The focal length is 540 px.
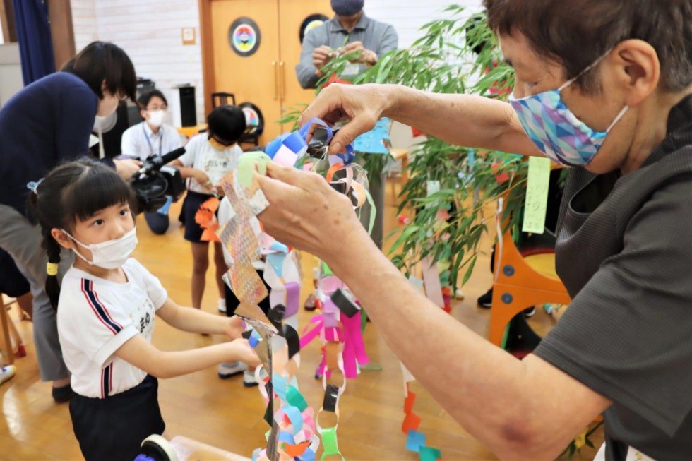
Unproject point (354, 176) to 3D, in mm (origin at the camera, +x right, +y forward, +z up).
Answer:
(19, 1166, 116)

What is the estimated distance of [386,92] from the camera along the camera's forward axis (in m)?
1.08

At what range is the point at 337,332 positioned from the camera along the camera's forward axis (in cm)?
144

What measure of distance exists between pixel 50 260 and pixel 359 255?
1430 mm

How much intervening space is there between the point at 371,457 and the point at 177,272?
2.28m

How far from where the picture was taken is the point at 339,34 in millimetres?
3250

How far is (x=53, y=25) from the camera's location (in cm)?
635

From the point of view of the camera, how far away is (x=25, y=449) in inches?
86.2

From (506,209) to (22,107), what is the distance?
189cm

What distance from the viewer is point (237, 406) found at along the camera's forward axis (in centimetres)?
243

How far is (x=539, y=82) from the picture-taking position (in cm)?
76

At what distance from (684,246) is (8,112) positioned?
230cm

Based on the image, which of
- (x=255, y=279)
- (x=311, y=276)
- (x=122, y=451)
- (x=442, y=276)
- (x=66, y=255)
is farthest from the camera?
(x=311, y=276)

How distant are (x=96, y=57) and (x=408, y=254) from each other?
150cm

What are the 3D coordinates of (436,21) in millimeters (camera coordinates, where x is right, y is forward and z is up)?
(355, 2113, 817)

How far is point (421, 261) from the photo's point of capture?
1.91m

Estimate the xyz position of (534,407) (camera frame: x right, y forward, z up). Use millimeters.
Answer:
(214, 612, -201)

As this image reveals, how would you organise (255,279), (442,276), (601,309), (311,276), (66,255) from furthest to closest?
(311,276)
(442,276)
(66,255)
(255,279)
(601,309)

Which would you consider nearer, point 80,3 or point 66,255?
point 66,255

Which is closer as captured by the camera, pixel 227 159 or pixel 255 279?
pixel 255 279

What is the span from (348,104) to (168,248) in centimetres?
367

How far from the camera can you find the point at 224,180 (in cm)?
85

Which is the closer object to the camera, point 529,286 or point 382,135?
point 382,135
